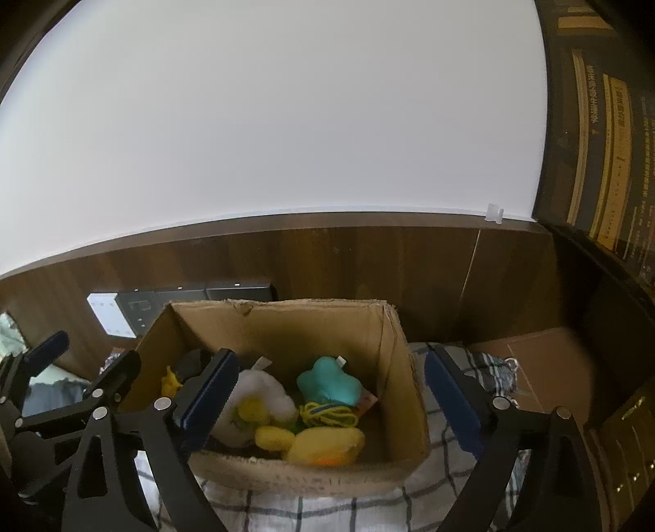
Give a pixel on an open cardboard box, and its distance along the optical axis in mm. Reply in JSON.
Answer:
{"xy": [311, 475], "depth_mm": 109}

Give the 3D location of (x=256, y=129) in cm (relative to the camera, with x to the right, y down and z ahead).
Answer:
(-7.9, -16.1, 22.6)

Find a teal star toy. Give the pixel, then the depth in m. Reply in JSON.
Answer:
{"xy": [328, 383], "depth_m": 0.233}

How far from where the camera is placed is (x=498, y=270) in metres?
0.284

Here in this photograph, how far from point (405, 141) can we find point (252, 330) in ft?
0.849

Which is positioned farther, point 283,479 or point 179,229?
point 179,229

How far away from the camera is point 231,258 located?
0.262m

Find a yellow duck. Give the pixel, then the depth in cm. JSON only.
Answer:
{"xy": [324, 444], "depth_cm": 17.7}

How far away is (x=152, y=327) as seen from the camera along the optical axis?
198 mm

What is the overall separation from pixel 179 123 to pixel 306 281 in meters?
0.243

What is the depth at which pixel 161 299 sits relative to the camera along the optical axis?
285 mm

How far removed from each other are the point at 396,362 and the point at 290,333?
4.22 inches

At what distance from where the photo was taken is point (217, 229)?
0.257 meters

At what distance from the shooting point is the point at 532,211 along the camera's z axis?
0.929 ft

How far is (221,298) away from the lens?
0.284 m

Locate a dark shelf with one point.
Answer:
(598, 164)

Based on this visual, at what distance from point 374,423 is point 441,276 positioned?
0.193m

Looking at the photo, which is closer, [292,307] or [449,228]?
[292,307]

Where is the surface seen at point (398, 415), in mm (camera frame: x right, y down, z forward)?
(56, 112, 185)

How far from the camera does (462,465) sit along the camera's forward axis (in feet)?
0.650

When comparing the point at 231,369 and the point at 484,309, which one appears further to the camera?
the point at 484,309
